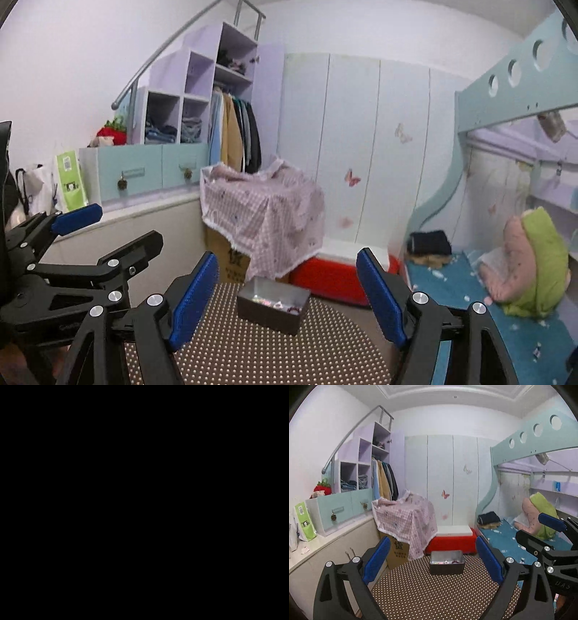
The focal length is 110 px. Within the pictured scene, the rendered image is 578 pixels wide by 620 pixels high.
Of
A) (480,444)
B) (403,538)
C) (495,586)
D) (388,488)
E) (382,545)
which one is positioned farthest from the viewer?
(480,444)

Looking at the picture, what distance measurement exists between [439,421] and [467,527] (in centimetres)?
182.1

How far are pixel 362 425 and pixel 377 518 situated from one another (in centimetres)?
156.0

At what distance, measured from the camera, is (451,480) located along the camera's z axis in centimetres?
167.4

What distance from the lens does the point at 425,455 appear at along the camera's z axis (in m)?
1.620

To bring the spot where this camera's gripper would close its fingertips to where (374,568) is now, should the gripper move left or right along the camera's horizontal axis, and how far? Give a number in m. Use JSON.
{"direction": "left", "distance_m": 0.050}

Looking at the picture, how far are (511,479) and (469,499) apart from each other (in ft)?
2.842

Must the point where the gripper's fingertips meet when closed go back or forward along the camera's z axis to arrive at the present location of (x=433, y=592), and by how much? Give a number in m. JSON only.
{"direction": "forward", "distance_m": 0.190}

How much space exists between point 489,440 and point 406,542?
1929mm

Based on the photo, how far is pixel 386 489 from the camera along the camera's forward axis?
1.335 metres

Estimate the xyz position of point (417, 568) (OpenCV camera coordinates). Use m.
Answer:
(-0.075, 0.288, 0.457)

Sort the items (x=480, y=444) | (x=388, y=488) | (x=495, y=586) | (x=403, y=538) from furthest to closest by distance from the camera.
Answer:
(x=480, y=444) > (x=388, y=488) > (x=403, y=538) > (x=495, y=586)

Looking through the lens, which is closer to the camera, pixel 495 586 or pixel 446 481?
pixel 495 586

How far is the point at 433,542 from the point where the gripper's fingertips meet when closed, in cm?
145.0

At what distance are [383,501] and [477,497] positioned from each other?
53.41 inches

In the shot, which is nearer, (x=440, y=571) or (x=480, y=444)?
(x=440, y=571)

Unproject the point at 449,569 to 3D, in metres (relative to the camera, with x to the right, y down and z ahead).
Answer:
(0.066, 0.258, 0.404)

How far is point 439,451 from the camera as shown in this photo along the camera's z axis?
5.230 ft

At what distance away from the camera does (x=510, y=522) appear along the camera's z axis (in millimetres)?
1490

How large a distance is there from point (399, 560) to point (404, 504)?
70.9 centimetres

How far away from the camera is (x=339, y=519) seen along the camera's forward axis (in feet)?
2.212

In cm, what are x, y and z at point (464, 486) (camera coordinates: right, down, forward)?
(46.7, -29.8, 167.6)

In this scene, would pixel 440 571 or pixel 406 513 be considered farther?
pixel 406 513

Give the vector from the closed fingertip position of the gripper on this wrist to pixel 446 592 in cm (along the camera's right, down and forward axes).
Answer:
(4.8, 28.1, 18.6)

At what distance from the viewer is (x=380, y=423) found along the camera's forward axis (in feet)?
3.593

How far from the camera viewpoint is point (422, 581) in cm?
37.5

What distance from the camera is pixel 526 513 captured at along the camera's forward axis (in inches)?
45.99
